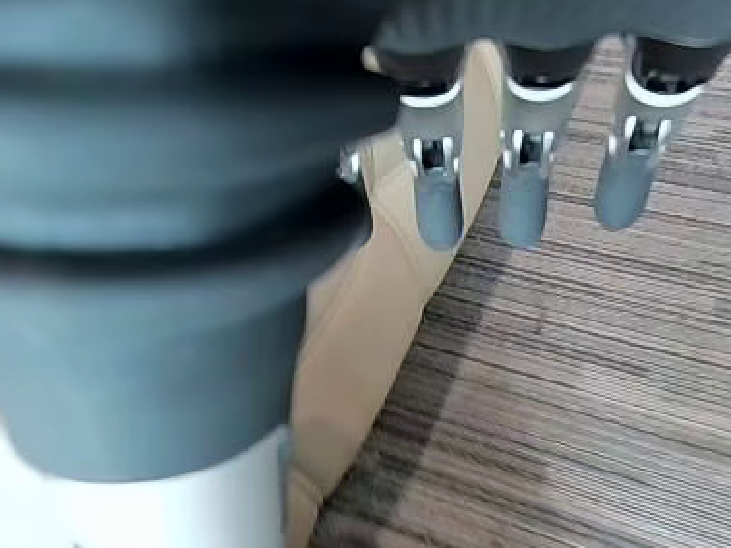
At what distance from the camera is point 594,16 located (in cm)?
8.2

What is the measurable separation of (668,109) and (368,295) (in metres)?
0.292

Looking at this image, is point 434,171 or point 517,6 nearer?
point 517,6

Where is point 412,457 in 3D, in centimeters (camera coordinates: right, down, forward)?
(4.4, 16.6, 52.9)

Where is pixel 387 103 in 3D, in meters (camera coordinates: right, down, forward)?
(0.003, -0.019, 0.071)

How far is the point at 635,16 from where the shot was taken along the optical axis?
0.273 ft

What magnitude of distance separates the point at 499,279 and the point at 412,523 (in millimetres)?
264

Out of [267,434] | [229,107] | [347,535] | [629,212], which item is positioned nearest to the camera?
[229,107]

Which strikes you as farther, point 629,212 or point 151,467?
point 629,212

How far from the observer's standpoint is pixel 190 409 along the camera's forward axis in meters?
0.064

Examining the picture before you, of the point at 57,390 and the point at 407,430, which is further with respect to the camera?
the point at 407,430

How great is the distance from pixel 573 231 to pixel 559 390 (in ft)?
0.616

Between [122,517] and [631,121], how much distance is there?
12.9 cm

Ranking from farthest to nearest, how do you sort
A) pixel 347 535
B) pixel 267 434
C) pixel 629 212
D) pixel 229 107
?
pixel 347 535 > pixel 629 212 > pixel 267 434 > pixel 229 107

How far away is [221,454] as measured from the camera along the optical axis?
69mm

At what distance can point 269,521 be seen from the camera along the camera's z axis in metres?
0.082

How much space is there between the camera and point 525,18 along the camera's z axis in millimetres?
81

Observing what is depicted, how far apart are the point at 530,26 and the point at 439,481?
0.480 m

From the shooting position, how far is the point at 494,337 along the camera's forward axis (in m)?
0.587

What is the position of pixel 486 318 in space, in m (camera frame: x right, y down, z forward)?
(0.123, 0.045, 0.602)

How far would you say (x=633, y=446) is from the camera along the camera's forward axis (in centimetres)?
49.3

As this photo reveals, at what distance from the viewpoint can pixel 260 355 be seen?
69 millimetres
